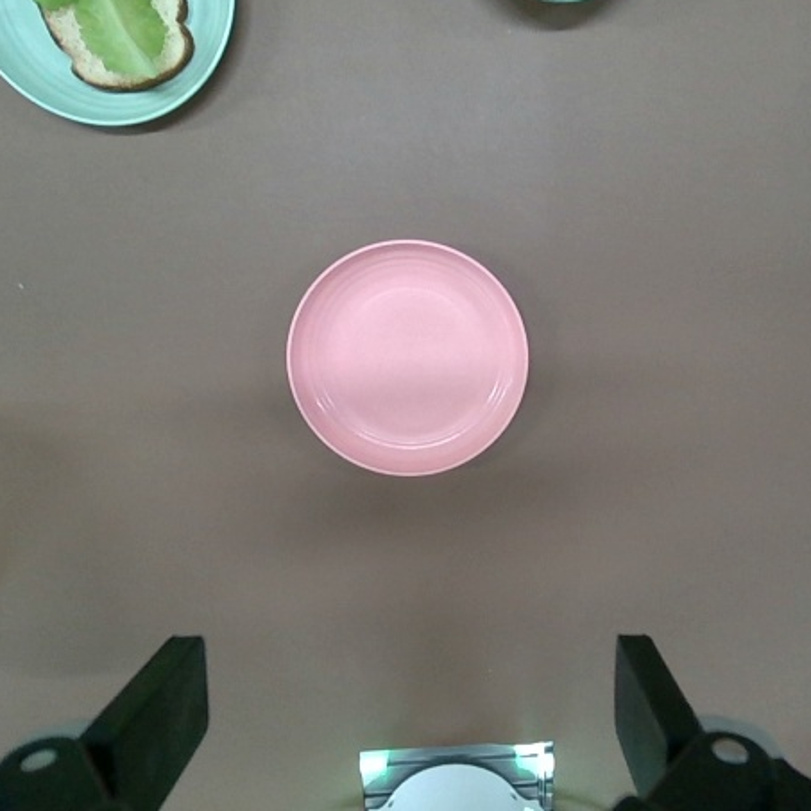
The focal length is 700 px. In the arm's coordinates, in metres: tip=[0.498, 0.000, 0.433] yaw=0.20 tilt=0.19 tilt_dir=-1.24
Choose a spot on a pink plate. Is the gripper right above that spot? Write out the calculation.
Pink plate: pixel (405, 337)
Going straight down, the gripper lands at: (430, 324)
Error right in the image ~ -0.021 m
Error up in the image ~ -0.010 m
Image right, in the arm's axes = (cos(yaw), sin(yaw)) = (cos(0.20), sin(0.20)) = (0.980, 0.199)
Image up, in the arm's axes = (-sin(yaw), cos(yaw)) = (-0.199, 0.980)
Move = error right * image right + error up * image up = -0.021 * (0.980, 0.199) + (-0.010) * (-0.199, 0.980) = (-0.019, -0.014) m
New position = tip + move = (0.498, 0.000) + (-0.019, -0.014) = (0.479, -0.014) m
Distance to move = sqrt((-0.019)**2 + (-0.014)**2) = 0.024 m
Lined up (within 0.02 m)? 0.024 >= 0.02, so no
